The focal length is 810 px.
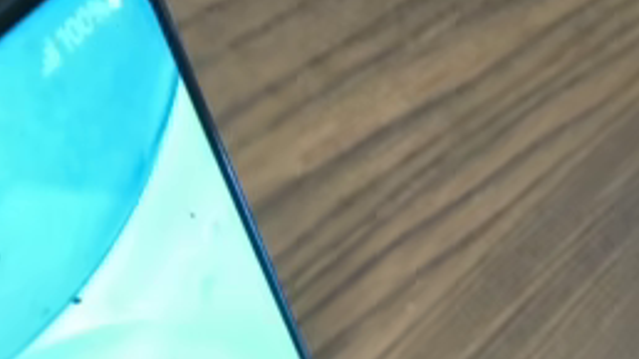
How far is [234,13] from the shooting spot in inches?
4.40

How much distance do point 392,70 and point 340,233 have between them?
0.095 feet

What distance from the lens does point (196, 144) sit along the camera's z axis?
0.09 m

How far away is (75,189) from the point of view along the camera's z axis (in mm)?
80

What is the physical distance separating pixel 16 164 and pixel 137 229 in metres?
0.01

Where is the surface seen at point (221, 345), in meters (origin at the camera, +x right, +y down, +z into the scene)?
(-0.011, 0.020, 0.100)

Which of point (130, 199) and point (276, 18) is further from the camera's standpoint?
point (276, 18)

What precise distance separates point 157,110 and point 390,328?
0.08 meters

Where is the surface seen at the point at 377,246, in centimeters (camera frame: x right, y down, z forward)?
(1.1, 1.2, 14.3)

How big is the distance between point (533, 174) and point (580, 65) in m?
0.03

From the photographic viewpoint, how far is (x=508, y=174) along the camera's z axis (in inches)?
6.73

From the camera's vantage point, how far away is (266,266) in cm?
10.4

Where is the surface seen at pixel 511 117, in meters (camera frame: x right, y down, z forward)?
(0.041, -0.013, 0.167)

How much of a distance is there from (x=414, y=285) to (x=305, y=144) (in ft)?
0.14

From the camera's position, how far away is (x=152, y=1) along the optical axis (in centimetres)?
8.4

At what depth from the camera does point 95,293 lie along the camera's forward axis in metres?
0.08

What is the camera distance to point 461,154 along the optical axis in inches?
6.17

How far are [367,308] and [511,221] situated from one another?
1.90 inches

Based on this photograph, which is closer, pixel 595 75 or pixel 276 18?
pixel 276 18

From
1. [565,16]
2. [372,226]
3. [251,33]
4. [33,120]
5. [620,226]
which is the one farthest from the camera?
[620,226]

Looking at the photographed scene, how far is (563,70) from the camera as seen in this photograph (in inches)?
7.09

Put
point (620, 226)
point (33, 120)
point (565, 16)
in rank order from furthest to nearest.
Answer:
1. point (620, 226)
2. point (565, 16)
3. point (33, 120)

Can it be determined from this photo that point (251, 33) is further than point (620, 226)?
No
